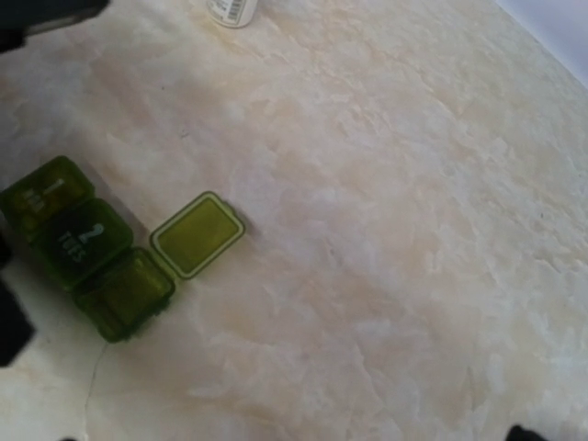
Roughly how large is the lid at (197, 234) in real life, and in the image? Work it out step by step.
Physical size ~ 4.2 cm
Opposite edges: (164, 261), (231, 208)
Size in the image = sqrt((231 - 164)**2 + (261 - 208)**2) = 85 px
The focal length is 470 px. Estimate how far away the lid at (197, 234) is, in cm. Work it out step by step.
Distance = focal length * physical size / size in the image = 470 * 4.2 / 85 = 23.2 cm
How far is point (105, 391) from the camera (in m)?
0.196
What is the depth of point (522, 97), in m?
0.402
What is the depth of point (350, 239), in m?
0.273
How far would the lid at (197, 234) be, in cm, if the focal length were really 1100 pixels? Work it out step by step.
Distance = focal length * physical size / size in the image = 1100 * 4.2 / 85 = 54.4 cm
